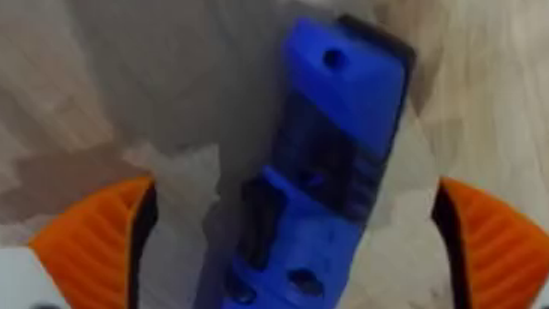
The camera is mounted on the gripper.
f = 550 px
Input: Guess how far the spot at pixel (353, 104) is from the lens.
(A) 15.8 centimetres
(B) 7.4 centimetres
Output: (A) 15.8 centimetres
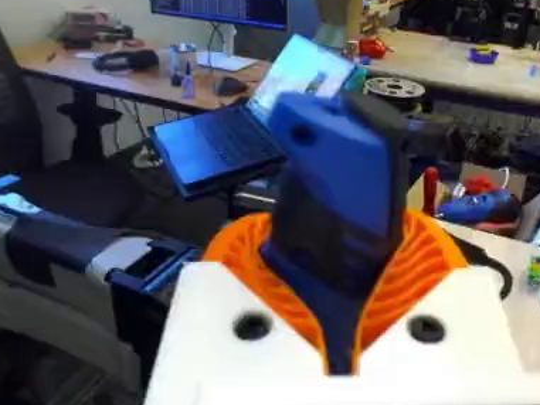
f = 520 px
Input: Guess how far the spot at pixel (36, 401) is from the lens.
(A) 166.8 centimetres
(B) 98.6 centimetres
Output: (A) 166.8 centimetres
